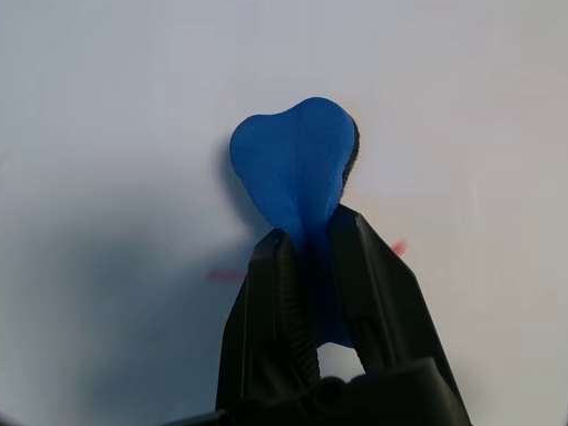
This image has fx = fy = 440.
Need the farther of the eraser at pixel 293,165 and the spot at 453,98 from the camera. The spot at 453,98
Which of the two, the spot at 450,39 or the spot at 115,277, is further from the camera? The spot at 115,277
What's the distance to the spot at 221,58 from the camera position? 6.8 in
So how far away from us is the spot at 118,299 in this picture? 7.6 in
